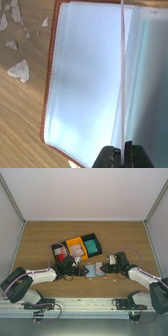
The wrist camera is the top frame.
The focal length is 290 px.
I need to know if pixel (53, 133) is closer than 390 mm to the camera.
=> yes
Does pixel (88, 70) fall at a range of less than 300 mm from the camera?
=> yes
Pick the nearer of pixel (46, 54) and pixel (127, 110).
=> pixel (127, 110)
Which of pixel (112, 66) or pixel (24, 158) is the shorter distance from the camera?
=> pixel (112, 66)
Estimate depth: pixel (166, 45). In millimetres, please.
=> about 131 mm
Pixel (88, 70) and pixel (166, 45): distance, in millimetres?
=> about 56 mm
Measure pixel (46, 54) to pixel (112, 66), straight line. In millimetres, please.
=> about 77 mm
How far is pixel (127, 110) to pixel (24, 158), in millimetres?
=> about 126 mm
